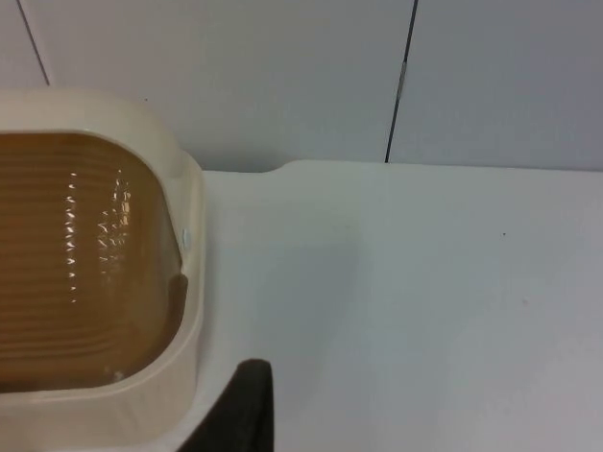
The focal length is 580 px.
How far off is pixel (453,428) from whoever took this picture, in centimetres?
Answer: Roughly 50.8 cm.
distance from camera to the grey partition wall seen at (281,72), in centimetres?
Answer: Roughly 63.3 cm.
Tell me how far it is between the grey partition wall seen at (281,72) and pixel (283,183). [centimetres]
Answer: Roughly 13.3 cm.
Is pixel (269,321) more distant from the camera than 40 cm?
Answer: Yes.
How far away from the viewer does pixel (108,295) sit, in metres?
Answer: Roughly 0.377 m.
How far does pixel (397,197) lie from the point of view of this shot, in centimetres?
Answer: Roughly 69.2 cm.
